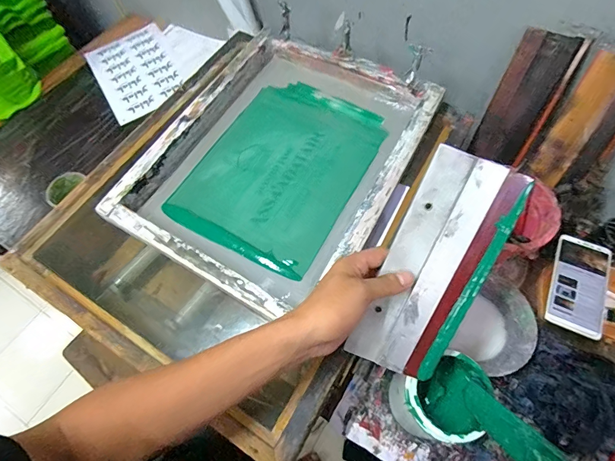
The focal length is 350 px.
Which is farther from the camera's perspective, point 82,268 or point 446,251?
point 82,268

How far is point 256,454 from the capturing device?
0.394 m

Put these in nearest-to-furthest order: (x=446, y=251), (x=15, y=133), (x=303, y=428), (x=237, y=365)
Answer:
(x=237, y=365) < (x=446, y=251) < (x=303, y=428) < (x=15, y=133)

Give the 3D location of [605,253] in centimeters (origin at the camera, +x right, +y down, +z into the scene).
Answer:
(47.7, 3.7, 56.7)

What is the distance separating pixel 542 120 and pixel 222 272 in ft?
1.876

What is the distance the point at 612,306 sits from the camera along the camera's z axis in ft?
1.865

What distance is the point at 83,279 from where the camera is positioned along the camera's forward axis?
0.616m

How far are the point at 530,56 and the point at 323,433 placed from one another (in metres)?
1.186

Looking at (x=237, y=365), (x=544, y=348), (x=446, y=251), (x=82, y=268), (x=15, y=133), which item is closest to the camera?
(x=237, y=365)

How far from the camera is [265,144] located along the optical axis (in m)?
0.583

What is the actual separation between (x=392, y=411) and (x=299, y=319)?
0.298 meters

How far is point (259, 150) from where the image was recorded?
1.895ft

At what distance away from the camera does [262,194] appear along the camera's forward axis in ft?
1.763

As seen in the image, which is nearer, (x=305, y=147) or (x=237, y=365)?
(x=237, y=365)

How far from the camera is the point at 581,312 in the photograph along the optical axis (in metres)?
0.527

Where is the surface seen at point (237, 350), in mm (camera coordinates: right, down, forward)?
(-65, 111, 326)

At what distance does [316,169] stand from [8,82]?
0.866m

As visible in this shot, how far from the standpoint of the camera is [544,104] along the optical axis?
1.895ft

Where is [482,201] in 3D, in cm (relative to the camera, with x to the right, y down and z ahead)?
(16.9, -2.8, 34.3)

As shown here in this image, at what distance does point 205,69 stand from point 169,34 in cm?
41.4

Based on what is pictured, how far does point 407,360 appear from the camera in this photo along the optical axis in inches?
15.35

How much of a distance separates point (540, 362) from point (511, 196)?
0.336 meters

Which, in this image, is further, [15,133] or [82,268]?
[15,133]
